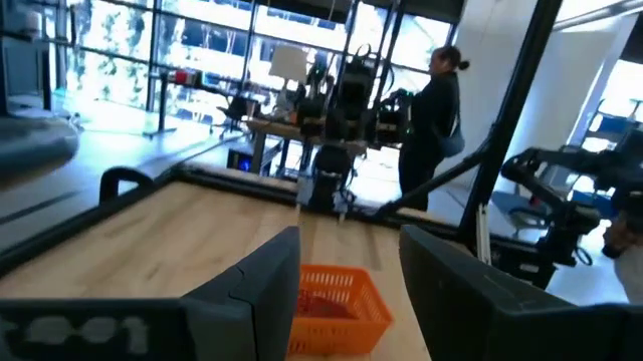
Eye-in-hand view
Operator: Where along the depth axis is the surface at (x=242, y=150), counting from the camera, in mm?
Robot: 2815 mm.
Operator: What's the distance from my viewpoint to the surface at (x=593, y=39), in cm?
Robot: 371.5 cm.
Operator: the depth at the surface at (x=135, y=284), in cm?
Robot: 41.9 cm.
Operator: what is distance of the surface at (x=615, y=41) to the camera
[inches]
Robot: 143.3 in.
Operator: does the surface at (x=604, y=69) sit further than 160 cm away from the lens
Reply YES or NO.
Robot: YES.
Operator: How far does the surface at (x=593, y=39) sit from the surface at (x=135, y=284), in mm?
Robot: 5037 mm.
